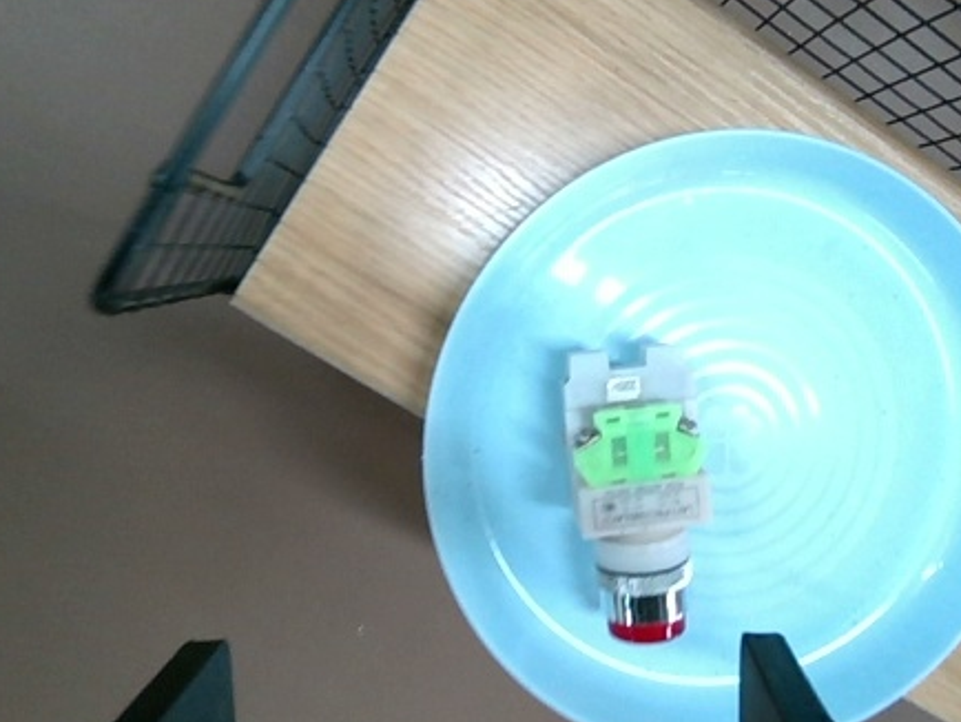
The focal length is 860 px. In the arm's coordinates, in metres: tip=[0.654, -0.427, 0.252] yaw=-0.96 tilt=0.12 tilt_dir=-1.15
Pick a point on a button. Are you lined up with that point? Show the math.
Button: at (641, 501)
Spot straight below the gripper: (473, 513)
Offset right in the image ~ 0.045 m
Offset up in the image ~ 0.007 m
Image right, in the arm's axes = (cos(yaw), sin(yaw)) = (cos(-0.96), sin(-0.96)) = (0.574, -0.819)
Image up, in the arm's axes = (-sin(yaw), cos(yaw)) = (0.819, 0.574)
Move = offset right * image right + offset up * image up = 0.045 * (0.574, -0.819) + 0.007 * (0.819, 0.574) = (0.032, -0.033) m
New position = tip + move = (0.654, -0.427) + (0.032, -0.033) = (0.686, -0.460) m
Distance to move = sqrt(0.032**2 + (-0.033)**2) = 0.046 m
Lined up (within 0.02 m)? 0.046 >= 0.02, so no
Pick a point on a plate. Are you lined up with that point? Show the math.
Plate: at (871, 386)
Spot straight below the gripper: (473, 513)
Offset right in the image ~ 0.127 m
Offset up in the image ~ 0.031 m
Image right, in the arm's axes = (cos(yaw), sin(yaw)) = (cos(-0.96), sin(-0.96)) = (0.574, -0.819)
Image up, in the arm's axes = (-sin(yaw), cos(yaw)) = (0.819, 0.574)
Move = offset right * image right + offset up * image up = 0.127 * (0.574, -0.819) + 0.031 * (0.819, 0.574) = (0.098, -0.086) m
New position = tip + move = (0.654, -0.427) + (0.098, -0.086) = (0.752, -0.513) m
Distance to move = sqrt(0.098**2 + (-0.086)**2) = 0.130 m
Lined up (within 0.02 m)? 0.130 >= 0.02, so no
